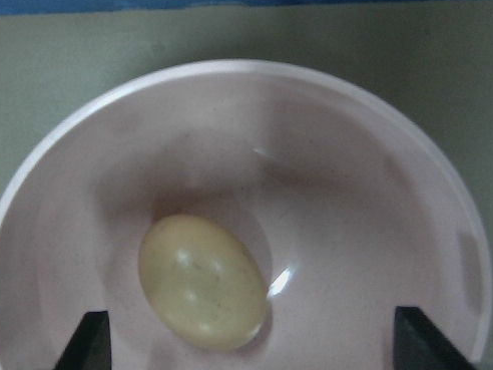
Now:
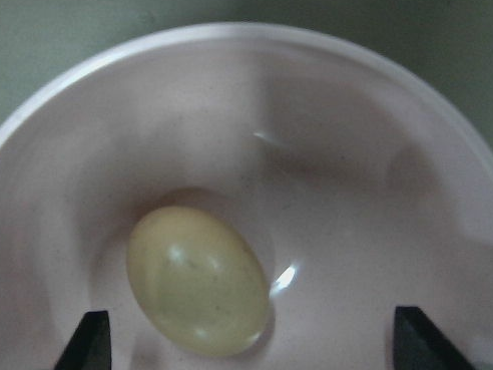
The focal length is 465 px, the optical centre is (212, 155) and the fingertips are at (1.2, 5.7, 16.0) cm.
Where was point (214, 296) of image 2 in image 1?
[216, 294]
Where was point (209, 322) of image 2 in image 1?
[212, 318]
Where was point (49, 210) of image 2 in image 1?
[71, 217]
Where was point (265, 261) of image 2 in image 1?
[262, 264]
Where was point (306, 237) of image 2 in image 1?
[300, 242]
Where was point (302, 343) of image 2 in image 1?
[297, 340]
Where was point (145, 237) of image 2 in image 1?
[155, 242]
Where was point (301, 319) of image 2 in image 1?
[296, 317]
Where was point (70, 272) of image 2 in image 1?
[87, 273]
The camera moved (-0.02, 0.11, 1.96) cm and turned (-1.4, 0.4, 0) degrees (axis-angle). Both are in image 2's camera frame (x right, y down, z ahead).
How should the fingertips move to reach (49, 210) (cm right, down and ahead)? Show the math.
Same point in image 1: (71, 217)
Lens distortion: small
Without the rotation = (71, 217) rotated by (1.4, -0.4, 0) degrees = (68, 206)
Parallax in x = 68 - 49 = 19 px
Pixels from centre = 68 - 212 = -144 px
Depth = (focal length × move right - pixels from centre × move ahead) / parallax = (465 × (-0.02) - (-144) × 1.96) / 19 = (-9.3 - (-282.24)) / 19 = 272.94 / 19 = 14.4 cm
Right of the camera = (x - centre x) × depth / focal length = (49 - 212) × 14.4 / 465 = -5.0 cm
Down from the camera = (y - centre y) × depth / focal length = (210 - 155) × 14.4 / 465 = 1.7 cm
Offset = (right, down, depth) - fingertips = (-5.0, 1.7, 14.4) - (1.2, 5.7, 16.0) = (-6.2, -4.0, -1.6) cm
Would closing now pinch that exact spot? no
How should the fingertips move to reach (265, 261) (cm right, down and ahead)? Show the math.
Same point in image 1: (262, 264)
Lens distortion: small
Without the rotation = (262, 264) rotated by (1.4, -0.4, 0) degrees = (258, 252)
Parallax in y = 252 - 261 = -9 px, too small to triangulate
Estimated depth ≈ 18.3 cm
Right of the camera = (x - centre x) × depth / focal length = (265 - 212) × 18.3 / 465 = 2.1 cm
Down from the camera = (y - centre y) × depth / focal length = (261 - 155) × 18.3 / 465 = 4.2 cm
Offset = (right, down, depth) - fingertips = (2.1, 4.2, 18.3) - (1.2, 5.7, 16.0) = (0.9, -1.5, 2.3) cm
Would closing now pinch that exact spot? no
